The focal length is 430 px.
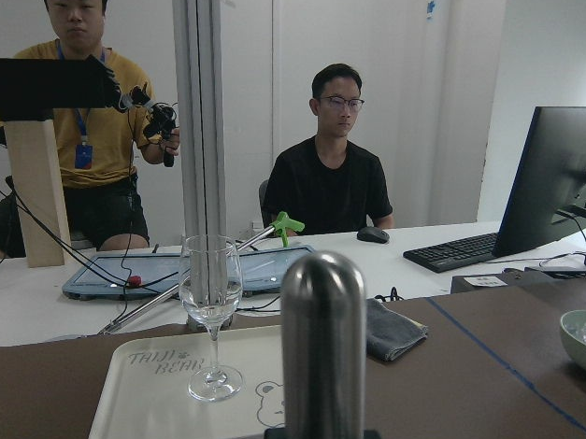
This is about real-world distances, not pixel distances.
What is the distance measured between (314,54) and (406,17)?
0.60 m

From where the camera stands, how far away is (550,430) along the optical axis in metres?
0.50

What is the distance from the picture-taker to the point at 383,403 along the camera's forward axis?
1.765 feet

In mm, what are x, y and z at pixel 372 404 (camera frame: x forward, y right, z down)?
(536, 98, 229)

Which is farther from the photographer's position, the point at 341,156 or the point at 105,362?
the point at 341,156

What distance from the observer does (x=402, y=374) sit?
1.949ft

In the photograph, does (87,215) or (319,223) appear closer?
(87,215)

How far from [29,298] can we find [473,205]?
2.07 m

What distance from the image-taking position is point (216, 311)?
508 mm

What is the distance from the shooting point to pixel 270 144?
2.65 meters

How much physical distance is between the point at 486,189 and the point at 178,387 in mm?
2111

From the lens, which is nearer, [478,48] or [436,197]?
[478,48]

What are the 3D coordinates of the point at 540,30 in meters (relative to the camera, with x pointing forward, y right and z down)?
(2.096, 1.196, -0.915)

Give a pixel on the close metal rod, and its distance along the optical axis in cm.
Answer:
(322, 349), 11.0 cm

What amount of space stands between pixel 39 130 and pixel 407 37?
217.5cm

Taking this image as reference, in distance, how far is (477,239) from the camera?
4.626 ft

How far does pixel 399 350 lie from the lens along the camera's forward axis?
0.63 metres

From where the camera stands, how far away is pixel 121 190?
64.63 inches
